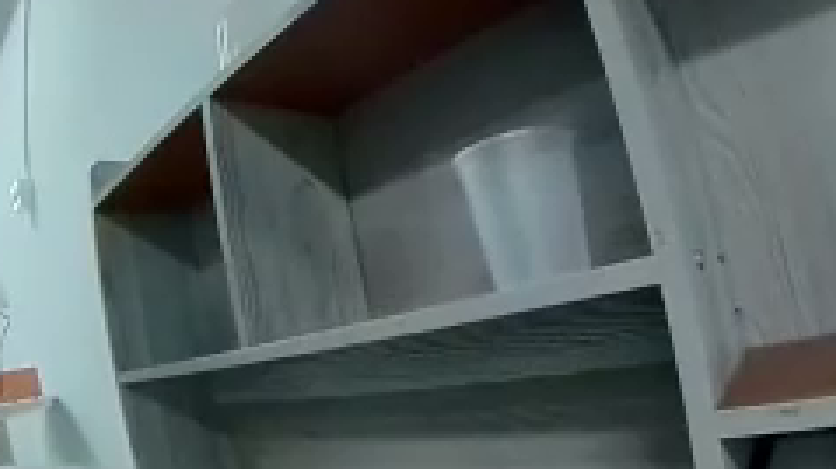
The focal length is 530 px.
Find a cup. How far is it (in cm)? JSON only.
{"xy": [522, 204], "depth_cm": 26.3}
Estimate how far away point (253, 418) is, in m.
0.604
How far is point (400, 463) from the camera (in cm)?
47.2
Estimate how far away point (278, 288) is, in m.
0.409
